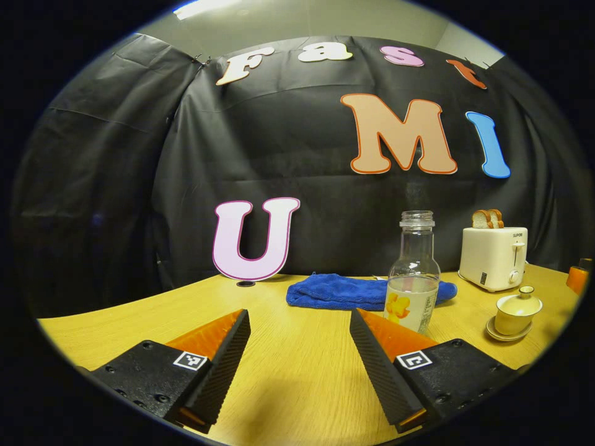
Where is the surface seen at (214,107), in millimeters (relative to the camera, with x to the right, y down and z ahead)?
(-376, -592, 698)

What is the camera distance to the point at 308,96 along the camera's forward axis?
23.02 inches

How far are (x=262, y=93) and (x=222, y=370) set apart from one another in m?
0.889

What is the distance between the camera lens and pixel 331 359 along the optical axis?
0.649ft

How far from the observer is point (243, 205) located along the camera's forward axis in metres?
0.701

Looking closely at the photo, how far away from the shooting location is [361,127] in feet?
1.707

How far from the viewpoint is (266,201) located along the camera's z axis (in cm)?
68.8

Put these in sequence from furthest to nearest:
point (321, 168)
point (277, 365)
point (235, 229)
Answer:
1. point (235, 229)
2. point (321, 168)
3. point (277, 365)

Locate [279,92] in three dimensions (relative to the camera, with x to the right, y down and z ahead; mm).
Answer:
(-75, -574, 613)

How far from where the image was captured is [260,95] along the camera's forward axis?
63.7cm

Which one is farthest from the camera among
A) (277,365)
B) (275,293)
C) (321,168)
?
(321,168)

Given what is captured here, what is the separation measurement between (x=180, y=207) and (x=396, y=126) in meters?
0.833

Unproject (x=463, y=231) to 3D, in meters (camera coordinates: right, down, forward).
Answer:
(0.525, 0.027, 0.470)

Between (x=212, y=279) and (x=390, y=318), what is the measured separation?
0.581 meters

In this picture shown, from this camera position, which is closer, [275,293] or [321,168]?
[275,293]

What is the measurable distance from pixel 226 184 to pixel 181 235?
11.18 inches

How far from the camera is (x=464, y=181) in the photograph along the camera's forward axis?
1.578 feet

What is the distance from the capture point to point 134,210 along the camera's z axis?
57.0 cm

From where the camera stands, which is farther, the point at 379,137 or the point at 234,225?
the point at 234,225

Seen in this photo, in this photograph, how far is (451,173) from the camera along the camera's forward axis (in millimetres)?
492

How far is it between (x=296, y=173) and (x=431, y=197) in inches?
17.90

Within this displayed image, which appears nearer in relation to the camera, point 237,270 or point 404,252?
point 404,252

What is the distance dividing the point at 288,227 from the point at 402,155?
44.8cm
